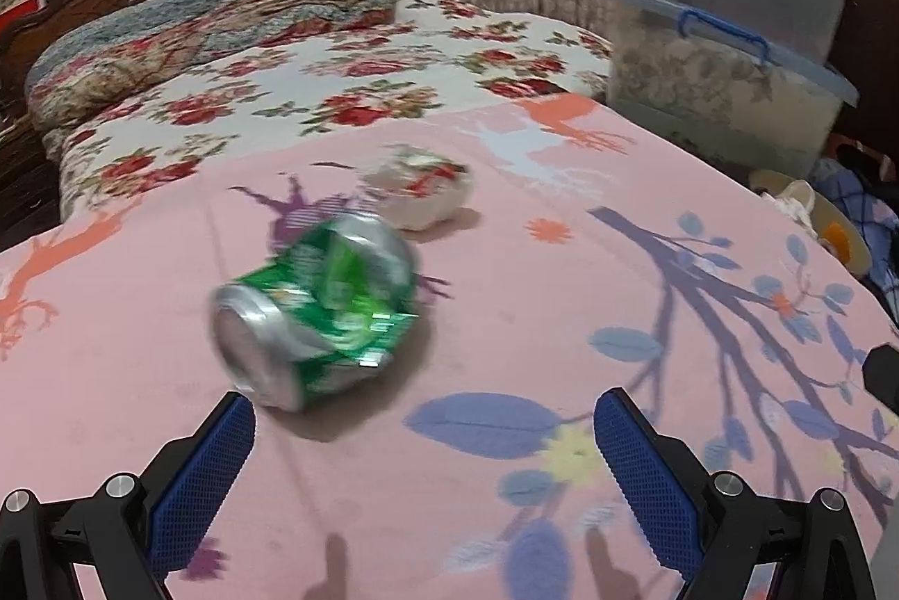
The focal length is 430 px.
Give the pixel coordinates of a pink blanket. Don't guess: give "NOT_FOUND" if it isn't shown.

578,259

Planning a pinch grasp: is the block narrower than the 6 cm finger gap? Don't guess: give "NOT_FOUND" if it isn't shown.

NOT_FOUND

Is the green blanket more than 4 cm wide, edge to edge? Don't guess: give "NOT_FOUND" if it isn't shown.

NOT_FOUND

